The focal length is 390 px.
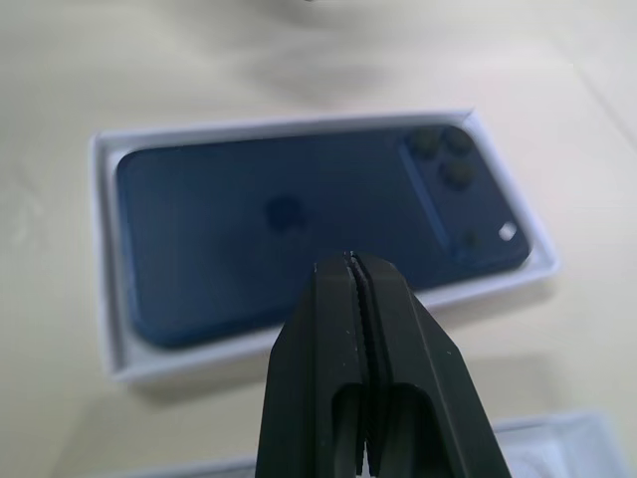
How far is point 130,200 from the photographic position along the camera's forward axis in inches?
5.10

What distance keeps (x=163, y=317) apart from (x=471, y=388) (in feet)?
0.289

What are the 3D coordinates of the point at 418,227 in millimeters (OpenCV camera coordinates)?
(41, -4, 154)

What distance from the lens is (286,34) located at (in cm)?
21.2

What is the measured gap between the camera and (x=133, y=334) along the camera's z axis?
117 millimetres

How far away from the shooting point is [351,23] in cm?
22.6

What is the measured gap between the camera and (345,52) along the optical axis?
0.700 feet

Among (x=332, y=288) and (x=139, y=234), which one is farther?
(x=139, y=234)

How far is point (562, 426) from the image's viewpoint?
5.28 inches

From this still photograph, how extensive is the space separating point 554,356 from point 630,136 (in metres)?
0.160

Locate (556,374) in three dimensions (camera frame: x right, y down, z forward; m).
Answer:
(0.090, 0.051, 0.144)

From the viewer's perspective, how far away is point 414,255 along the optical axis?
148 millimetres

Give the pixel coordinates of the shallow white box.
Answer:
[105, 249]

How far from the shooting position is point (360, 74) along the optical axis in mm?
207

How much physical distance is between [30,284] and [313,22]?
0.625 ft

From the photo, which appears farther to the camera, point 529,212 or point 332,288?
point 529,212

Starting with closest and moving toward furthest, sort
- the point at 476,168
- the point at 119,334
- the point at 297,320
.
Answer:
the point at 297,320, the point at 119,334, the point at 476,168

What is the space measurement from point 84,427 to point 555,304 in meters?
0.172
